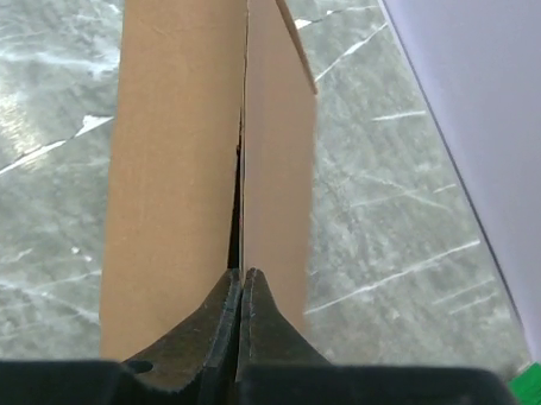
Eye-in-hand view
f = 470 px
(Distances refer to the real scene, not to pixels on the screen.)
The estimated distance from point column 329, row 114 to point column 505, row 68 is 0.150m.
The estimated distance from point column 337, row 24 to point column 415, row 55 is 0.090m.
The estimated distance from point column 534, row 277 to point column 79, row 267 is 0.443m.
